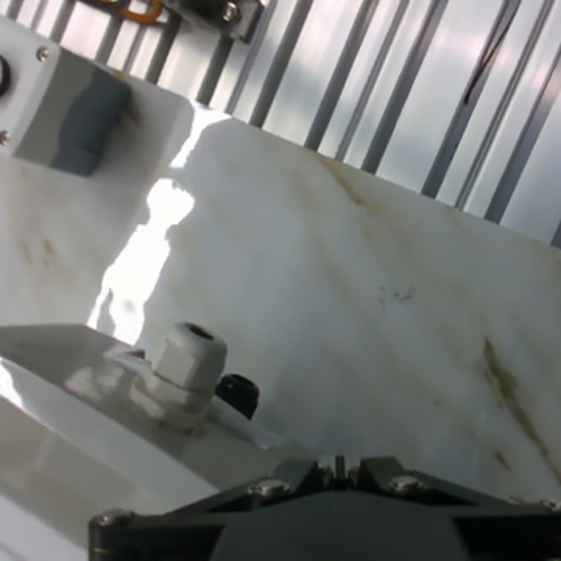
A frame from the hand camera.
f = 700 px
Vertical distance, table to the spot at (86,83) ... 43 mm.
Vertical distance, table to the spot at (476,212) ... 0 mm.
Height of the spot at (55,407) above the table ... 195 mm.
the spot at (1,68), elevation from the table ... 81 mm.
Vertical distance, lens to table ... 412 mm.
